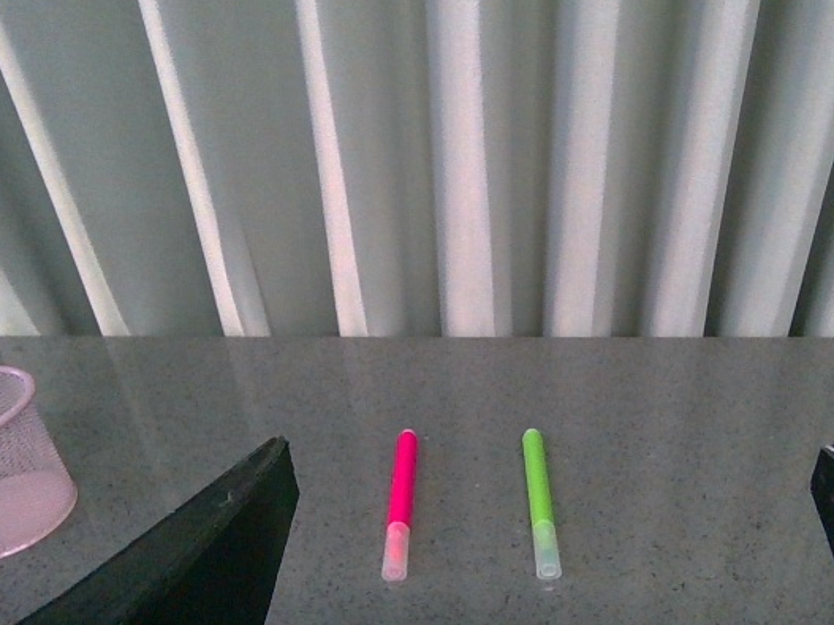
(1) Along the approach direction, how far is the pink pen at column 401, row 497 past the fingertips?
Solution: 24.7 centimetres.
(2) Which way in the onboard image, up or down, gets the tool pointing at the pink pen at column 401, row 497?
Solution: Down.
(3) Is the pink pen at column 401, row 497 left or right of the robot hand?
Solution: Left.
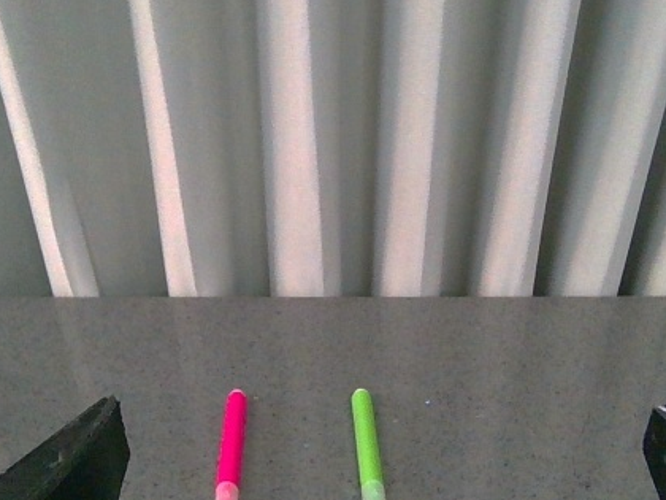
(4) Along the approach direction, how far is the lime green marker at column 368, row 461 past the fingertips?
Solution: 24.6 centimetres.
(5) Which way in the onboard image, up or down, gets the tool pointing at the pink pen at column 229, row 461?
Solution: Down.
(6) Is the pink pen at column 229, row 461 left or right of the robot hand?
Solution: Left.
